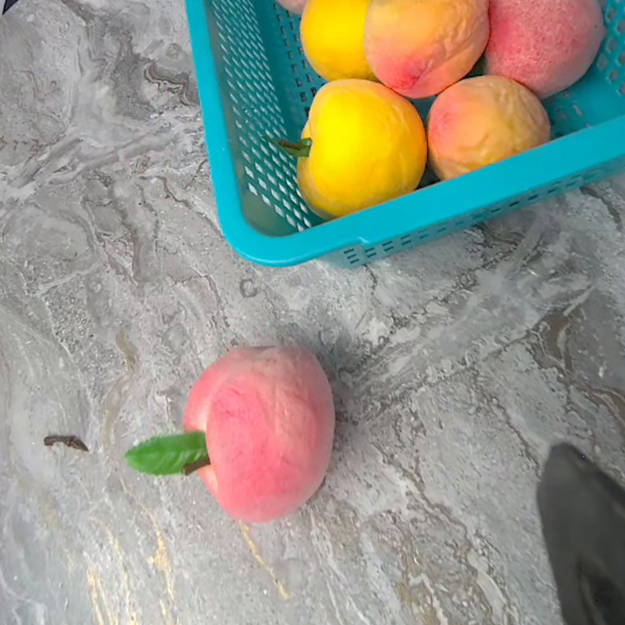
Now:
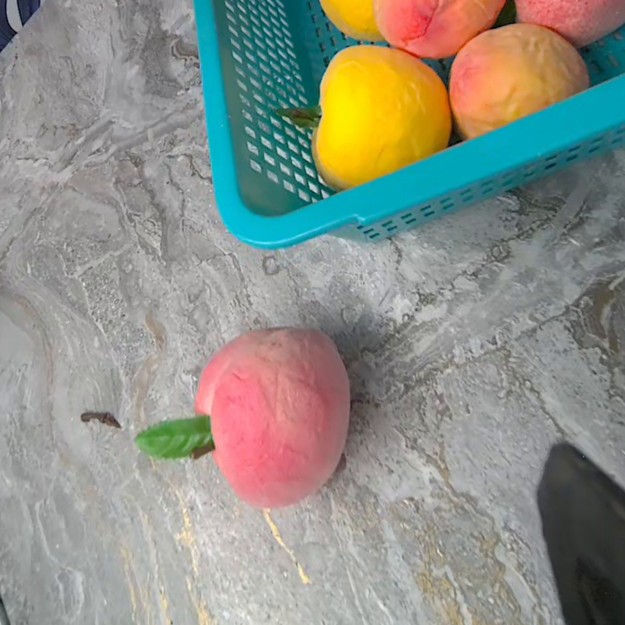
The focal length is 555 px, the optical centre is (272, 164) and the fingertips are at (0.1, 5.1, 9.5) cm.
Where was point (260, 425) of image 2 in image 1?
[259, 438]
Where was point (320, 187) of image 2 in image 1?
[304, 214]
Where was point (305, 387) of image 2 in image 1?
[300, 402]
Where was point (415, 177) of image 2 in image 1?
[410, 207]
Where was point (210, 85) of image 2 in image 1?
[209, 106]
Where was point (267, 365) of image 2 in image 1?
[264, 380]
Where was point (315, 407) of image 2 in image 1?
[309, 421]
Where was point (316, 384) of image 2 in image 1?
[309, 399]
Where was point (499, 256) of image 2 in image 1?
[466, 283]
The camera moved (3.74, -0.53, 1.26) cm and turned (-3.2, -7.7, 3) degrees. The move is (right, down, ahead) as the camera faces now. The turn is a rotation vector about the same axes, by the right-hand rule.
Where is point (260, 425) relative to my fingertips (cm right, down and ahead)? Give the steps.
Same point in image 1: (259, 438)
Lens distortion: small
With the camera's turn undone = (259, 438) rotated by (3.2, 7.7, -3) degrees = (347, 401)
Parallax in x = 347 - 260 = 87 px
Pixels from centre = 347 - 272 = 75 px
Depth = (focal length × move right - pixels from centre × move ahead) / parallax = (555 × 3.74 - 75 × 1.26) / 87 = (2075.7 - 94.5) / 87 = 1981.2 / 87 = 22.8 cm
Right of the camera ≈ -0.5 cm
Down from the camera ≈ 10.1 cm
Offset = (right, down, depth) - fingertips = (-0.5, 10.1, 22.8) - (0.1, 5.1, 9.5) = (-0.6, 5.0, 13.3) cm
Is that point where the fingertips would close? no
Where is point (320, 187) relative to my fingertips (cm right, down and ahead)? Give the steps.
Same point in image 1: (304, 214)
Lens distortion: small
With the camera's turn undone = (304, 214) rotated by (3.2, 7.7, -3) degrees = (381, 180)
Parallax in x = 381 - 320 = 61 px
Pixels from centre = 381 - 272 = 109 px
Depth = (focal length × move right - pixels from centre × move ahead) / parallax = (555 × 3.74 - 109 × 1.26) / 61 = (2075.7 - 137.34) / 61 = 1938.36 / 61 = 31.8 cm
Right of the camera = (x - centre x) × depth / focal length = (320 - 272) × 31.8 / 555 = 2.8 cm
Down from the camera = (y - centre y) × depth / focal length = (187 - 164) × 31.8 / 555 = 1.3 cm
Offset = (right, down, depth) - fingertips = (2.8, 1.3, 31.8) - (0.1, 5.1, 9.5) = (2.7, -3.8, 22.3) cm
Is that point where the fingertips would close? no
